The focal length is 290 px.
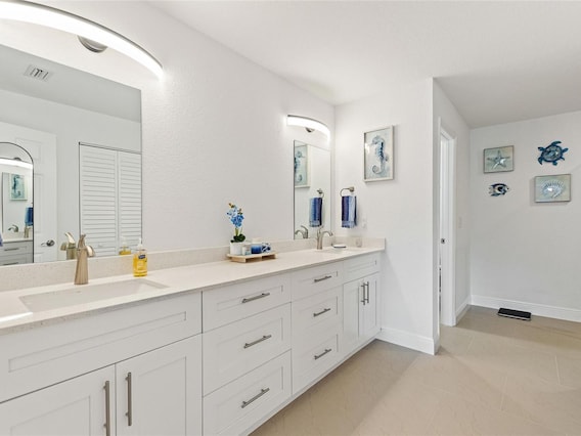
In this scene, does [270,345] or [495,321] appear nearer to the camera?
[270,345]

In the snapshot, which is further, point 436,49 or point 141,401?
point 436,49

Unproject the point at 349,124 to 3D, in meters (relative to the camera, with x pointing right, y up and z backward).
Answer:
(0.63, 1.00, -3.15)

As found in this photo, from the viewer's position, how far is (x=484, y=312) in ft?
12.1

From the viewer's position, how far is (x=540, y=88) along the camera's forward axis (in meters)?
2.74

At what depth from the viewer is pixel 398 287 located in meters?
2.78

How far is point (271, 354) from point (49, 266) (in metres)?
1.17

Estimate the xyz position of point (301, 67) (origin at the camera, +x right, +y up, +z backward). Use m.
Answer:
(0.09, 1.23, -2.40)

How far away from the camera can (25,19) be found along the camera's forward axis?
1.30m

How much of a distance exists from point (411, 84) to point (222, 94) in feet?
5.69

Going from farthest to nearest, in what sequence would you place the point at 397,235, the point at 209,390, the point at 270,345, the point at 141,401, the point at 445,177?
the point at 445,177
the point at 397,235
the point at 270,345
the point at 209,390
the point at 141,401

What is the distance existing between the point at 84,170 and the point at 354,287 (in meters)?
1.99

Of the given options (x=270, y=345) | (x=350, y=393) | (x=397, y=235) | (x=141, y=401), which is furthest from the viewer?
(x=397, y=235)

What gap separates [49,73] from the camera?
1407 millimetres

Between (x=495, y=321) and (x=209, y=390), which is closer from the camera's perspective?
(x=209, y=390)

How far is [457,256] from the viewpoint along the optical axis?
3.52 metres

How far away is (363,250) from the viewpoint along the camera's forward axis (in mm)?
2742

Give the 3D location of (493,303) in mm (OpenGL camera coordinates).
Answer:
(2713, -1140, -3886)

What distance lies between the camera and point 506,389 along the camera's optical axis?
6.69 ft

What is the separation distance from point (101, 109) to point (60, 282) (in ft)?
2.94

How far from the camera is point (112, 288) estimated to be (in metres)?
1.41

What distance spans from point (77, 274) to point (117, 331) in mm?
488

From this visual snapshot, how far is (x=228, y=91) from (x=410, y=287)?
2.28 meters
